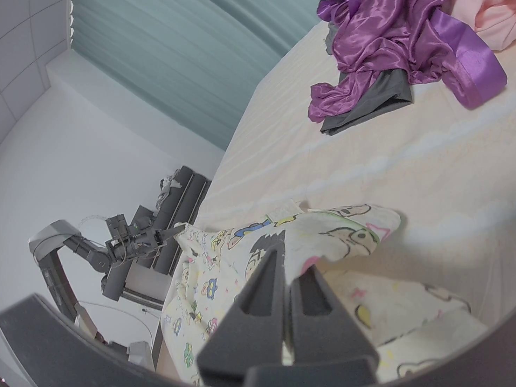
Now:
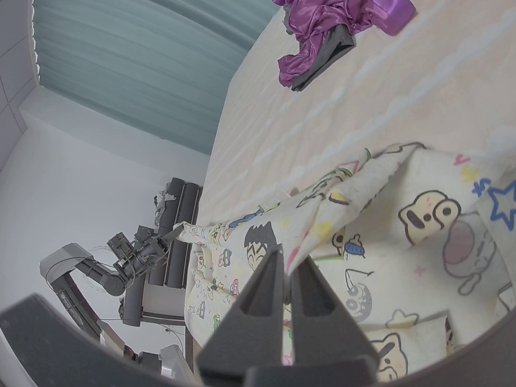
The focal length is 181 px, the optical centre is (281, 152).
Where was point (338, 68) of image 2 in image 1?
[385, 126]
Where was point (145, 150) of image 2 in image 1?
[161, 133]
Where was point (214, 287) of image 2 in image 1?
[192, 315]
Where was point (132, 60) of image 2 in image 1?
[165, 44]
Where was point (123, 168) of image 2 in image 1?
[137, 147]
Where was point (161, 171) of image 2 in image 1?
[173, 157]
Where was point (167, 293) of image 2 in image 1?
[152, 276]
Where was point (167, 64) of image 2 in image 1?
[199, 54]
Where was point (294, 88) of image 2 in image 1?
[323, 130]
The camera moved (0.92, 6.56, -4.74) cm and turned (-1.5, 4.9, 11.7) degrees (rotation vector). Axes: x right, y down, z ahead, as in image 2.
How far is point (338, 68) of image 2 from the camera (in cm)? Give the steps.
Same point in image 1: (385, 126)
Lens distortion: too large to triangulate
Estimated depth: about 24.0 cm
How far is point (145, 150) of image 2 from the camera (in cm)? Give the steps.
Same point in image 1: (161, 133)
Lens distortion: too large to triangulate
Estimated depth: about 180.5 cm
